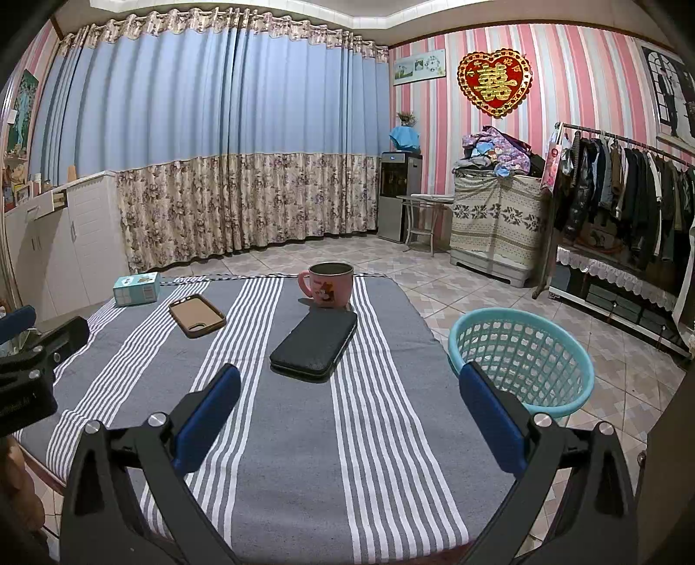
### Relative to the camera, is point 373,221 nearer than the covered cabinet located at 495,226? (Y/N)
N

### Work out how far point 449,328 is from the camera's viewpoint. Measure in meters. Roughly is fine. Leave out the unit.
1.3

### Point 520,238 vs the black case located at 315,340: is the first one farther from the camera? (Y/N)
Y

